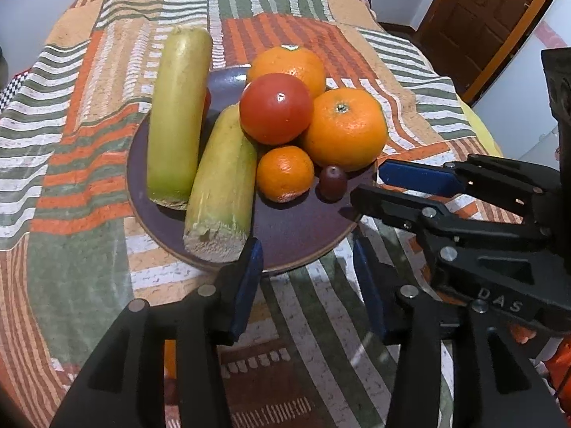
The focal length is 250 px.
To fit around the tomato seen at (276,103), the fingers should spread two inches.
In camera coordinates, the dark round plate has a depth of six inches.
